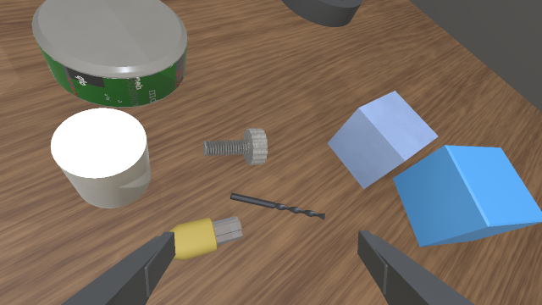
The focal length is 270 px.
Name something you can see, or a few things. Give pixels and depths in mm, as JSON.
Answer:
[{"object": "can", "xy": [113, 49], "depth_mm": 157}, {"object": "bolt", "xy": [246, 146], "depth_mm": 175}, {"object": "plug", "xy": [204, 236], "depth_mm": 142}, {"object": "cube", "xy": [380, 138], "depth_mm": 177}, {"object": "cylinder", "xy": [103, 156], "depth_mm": 122}]

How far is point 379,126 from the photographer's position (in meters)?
0.178

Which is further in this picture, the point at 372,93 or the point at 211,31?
the point at 372,93

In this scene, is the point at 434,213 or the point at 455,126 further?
the point at 455,126

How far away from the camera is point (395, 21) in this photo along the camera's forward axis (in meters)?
0.365

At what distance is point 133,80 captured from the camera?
15.9 centimetres

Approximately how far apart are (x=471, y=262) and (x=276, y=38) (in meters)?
0.248

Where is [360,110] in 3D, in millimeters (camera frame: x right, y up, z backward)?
(59, 28, -181)

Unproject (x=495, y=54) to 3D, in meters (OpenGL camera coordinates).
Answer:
(0.379, 0.165, -0.461)

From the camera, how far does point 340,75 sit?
0.268 meters

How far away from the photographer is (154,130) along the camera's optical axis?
17.9 centimetres

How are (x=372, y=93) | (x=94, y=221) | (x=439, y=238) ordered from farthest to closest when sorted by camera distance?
1. (x=372, y=93)
2. (x=439, y=238)
3. (x=94, y=221)

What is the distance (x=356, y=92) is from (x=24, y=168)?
25.2 centimetres

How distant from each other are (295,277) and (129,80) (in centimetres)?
14.8

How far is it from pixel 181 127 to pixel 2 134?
0.308 ft

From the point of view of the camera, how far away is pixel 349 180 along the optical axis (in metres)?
0.206

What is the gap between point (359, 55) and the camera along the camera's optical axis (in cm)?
29.7

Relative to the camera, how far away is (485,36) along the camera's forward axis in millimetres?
460
